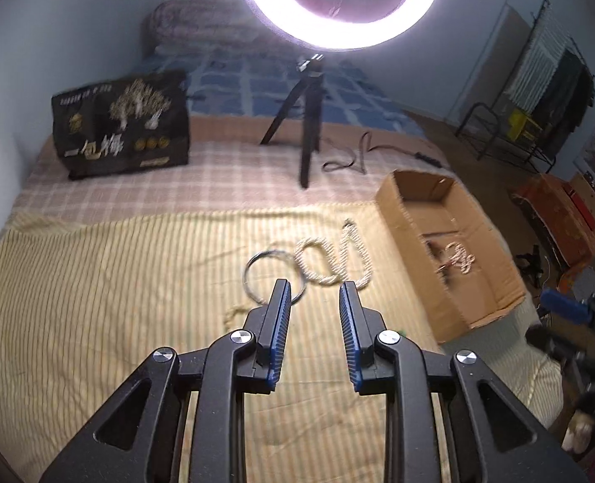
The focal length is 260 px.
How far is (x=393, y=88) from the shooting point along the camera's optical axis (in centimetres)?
154.7

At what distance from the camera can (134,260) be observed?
0.262 m

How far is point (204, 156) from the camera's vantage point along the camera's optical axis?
39.4 cm

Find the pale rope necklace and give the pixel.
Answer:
(333,259)

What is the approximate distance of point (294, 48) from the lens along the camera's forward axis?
854 mm

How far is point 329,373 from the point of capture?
0.784 feet

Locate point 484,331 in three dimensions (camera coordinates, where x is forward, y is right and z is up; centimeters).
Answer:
(29.5, 27.6, -14.2)

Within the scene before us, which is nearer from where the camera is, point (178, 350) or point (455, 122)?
point (178, 350)

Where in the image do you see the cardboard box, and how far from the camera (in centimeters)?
(451,251), 36.9 centimeters

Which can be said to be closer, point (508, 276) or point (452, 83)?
point (508, 276)

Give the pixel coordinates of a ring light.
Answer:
[337,4]

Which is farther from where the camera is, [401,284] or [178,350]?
[401,284]

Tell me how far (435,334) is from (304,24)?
0.423 meters

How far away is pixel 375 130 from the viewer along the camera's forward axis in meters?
0.575

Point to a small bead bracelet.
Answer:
(236,313)

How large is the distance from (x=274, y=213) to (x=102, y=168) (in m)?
0.289

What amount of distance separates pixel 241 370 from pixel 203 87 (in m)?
0.716

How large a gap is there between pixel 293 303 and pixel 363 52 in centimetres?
168.8

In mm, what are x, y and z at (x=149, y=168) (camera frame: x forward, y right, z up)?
(346, -235, 110)

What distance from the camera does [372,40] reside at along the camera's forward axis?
263mm

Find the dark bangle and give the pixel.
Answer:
(270,277)

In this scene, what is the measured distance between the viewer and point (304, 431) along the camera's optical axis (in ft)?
0.653
